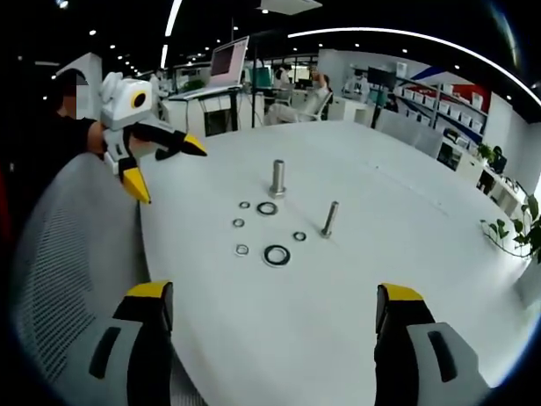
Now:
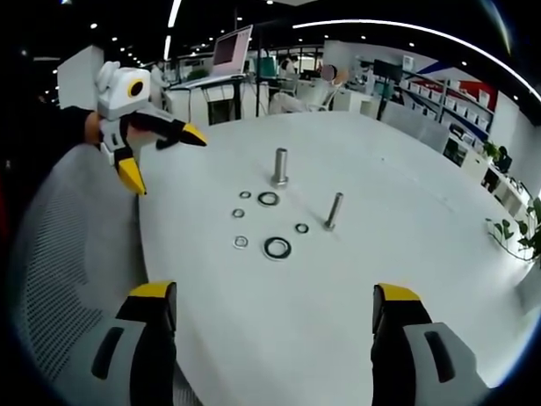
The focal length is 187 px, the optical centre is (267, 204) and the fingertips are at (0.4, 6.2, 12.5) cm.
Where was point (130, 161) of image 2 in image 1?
[134, 170]
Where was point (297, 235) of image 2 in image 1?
[295, 243]
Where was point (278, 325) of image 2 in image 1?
[279, 329]
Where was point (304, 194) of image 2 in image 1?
[301, 203]
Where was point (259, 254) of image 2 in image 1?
[259, 261]
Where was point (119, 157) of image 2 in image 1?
[123, 167]
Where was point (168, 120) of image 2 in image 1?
[169, 131]
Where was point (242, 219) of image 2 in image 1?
[242, 228]
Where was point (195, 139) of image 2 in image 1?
[196, 149]
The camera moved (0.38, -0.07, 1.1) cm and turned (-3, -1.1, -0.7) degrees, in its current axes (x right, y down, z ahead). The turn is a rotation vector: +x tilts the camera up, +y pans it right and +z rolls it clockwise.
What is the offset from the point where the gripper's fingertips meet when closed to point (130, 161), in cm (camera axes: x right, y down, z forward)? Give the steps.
Same point in image 1: (134, 170)
Lens distortion: too large to triangulate
Depth ≈ 16.3 cm
Right of the camera ≈ -15.3 cm
Down from the camera ≈ -4.8 cm
From the fingertips = (right, down, depth) − fingertips = (-15.3, -4.8, 16.3) − (0.4, 6.2, 12.5) = (-15.7, -11.0, 3.8) cm
Between the fingers? no
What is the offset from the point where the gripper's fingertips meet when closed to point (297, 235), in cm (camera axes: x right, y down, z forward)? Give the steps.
Same point in image 1: (295, 243)
Lens distortion: small
Corrected for the turn = (295, 243) rotated by (3, 1.1, 0.7) degrees = (298, 233)
Shift in y = 233 − 235 = -2 px, too small to triangulate
Depth ≈ 24.4 cm
Right of the camera = (x − centre x) × depth ÷ focal length = (297 − 267) × 24.4 ÷ 187 = 3.9 cm
Down from the camera = (y − centre y) × depth ÷ focal length = (235 − 204) × 24.4 ÷ 187 = 4.0 cm
From the fingertips = (right, down, depth) − fingertips = (3.9, 4.0, 24.4) − (0.4, 6.2, 12.5) = (3.5, -2.2, 11.9) cm
Between the fingers? no
